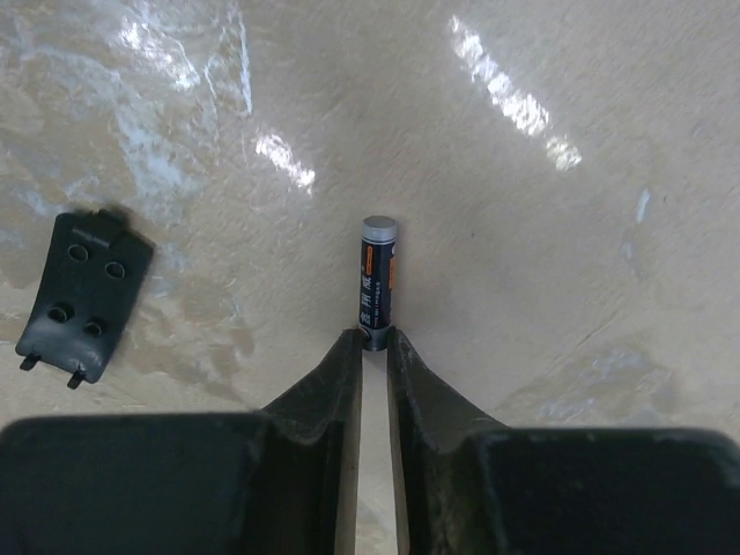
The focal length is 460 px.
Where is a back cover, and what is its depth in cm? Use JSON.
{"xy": [83, 295], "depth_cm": 14.3}
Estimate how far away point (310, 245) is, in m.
0.137
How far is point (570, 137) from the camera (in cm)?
12.0
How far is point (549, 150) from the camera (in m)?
0.122
